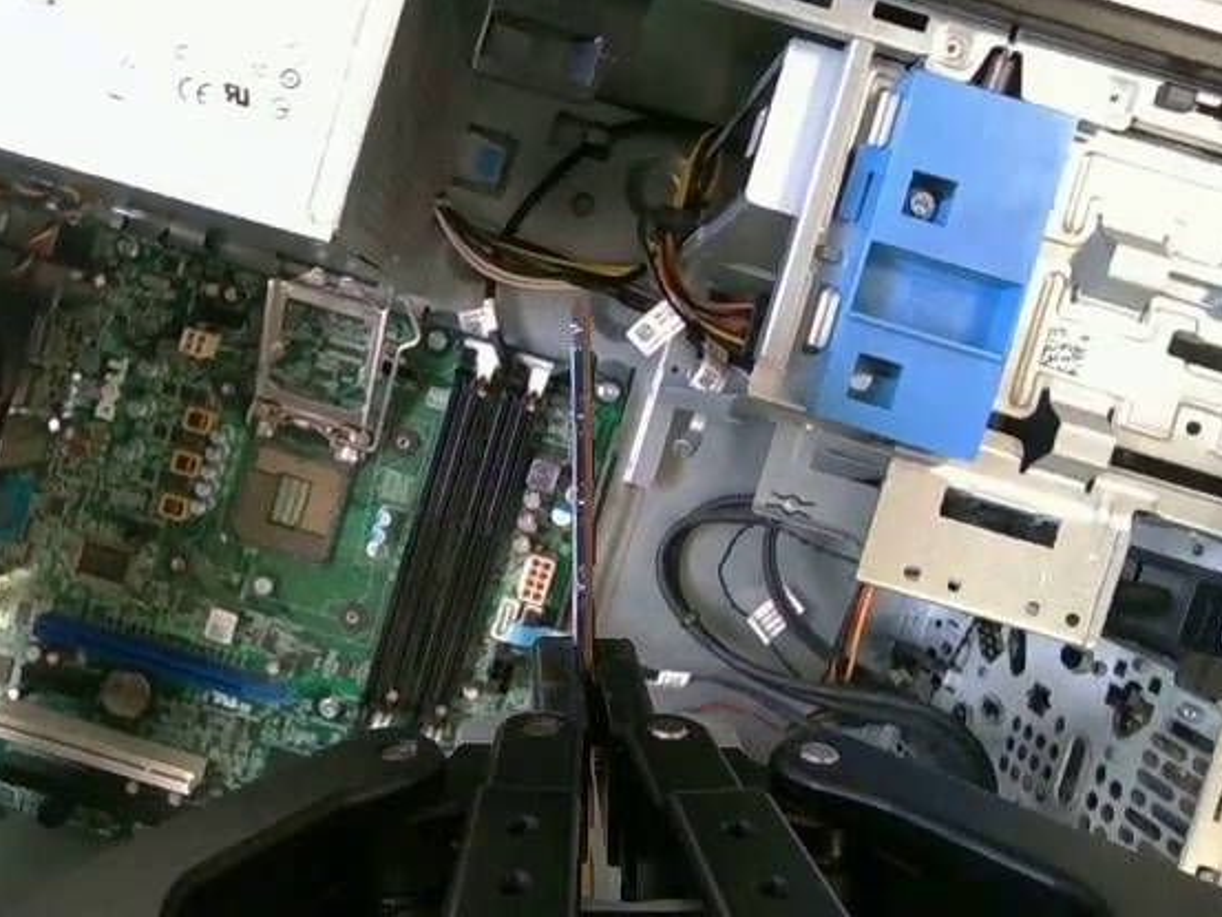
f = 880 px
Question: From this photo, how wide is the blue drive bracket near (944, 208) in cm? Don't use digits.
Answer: Four centimetres.

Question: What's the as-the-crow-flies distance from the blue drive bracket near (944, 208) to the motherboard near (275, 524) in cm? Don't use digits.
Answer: Twenty-seven centimetres.

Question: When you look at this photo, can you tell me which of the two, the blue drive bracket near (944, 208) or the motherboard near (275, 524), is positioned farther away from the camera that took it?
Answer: The motherboard.

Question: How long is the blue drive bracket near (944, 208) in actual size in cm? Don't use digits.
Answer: Eight centimetres.

